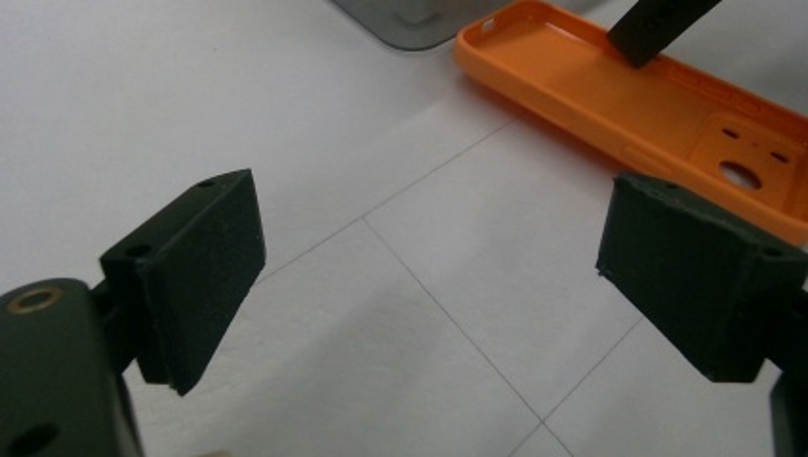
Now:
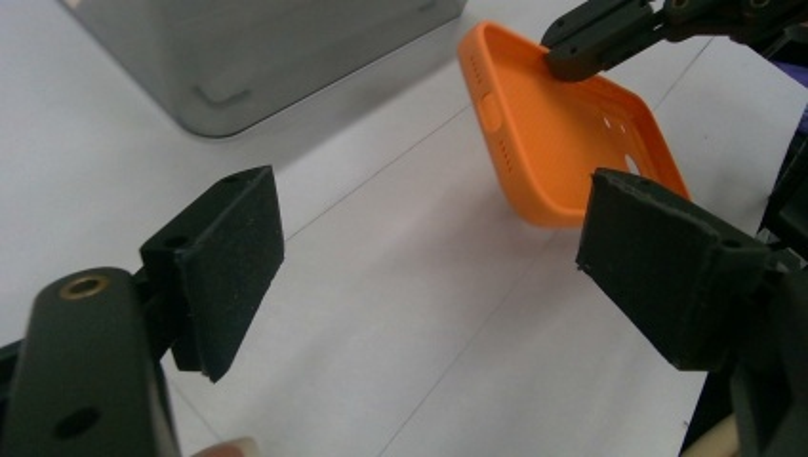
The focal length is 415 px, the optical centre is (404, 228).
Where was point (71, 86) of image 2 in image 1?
[296, 21]
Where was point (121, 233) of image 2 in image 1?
[339, 126]
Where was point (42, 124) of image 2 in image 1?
[277, 48]
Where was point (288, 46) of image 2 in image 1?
out of view
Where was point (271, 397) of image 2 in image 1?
[488, 273]
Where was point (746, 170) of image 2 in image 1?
out of view
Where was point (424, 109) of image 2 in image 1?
hidden
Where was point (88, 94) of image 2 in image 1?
[309, 26]
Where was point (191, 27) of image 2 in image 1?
out of view
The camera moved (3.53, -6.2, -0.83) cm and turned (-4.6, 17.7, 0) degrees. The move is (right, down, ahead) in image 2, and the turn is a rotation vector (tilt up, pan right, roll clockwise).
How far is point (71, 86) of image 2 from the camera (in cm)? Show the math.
Match in image 1: (296, 21)
Lens distortion: small
Without the rotation = (296, 21) rotated by (4.6, -17.7, 0) degrees = (132, -58)
Shift in y = -58 - 86 = -144 px
Pixels from centre = -58 - 228 = -286 px
Depth = (focal length * move down - pixels from centre * move ahead) / shift = (415 * (-6.2) - (-286) * (-0.83)) / (-144) = (-2573 - 237.38) / (-144) = -2810.38 / (-144) = 19.5 cm
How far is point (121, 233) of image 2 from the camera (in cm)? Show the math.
Match in image 1: (339, 126)
Lens distortion: small
Without the rotation = (339, 126) rotated by (4.6, -17.7, 0) degrees = (192, 77)
Shift in y = 77 - 233 = -156 px
Pixels from centre = 77 - 228 = -151 px
Depth = (focal length * move down - pixels from centre * move ahead) / shift = (415 * (-6.2) - (-151) * (-0.83)) / (-156) = (-2573 - 125.33) / (-156) = -2698.33 / (-156) = 17.3 cm
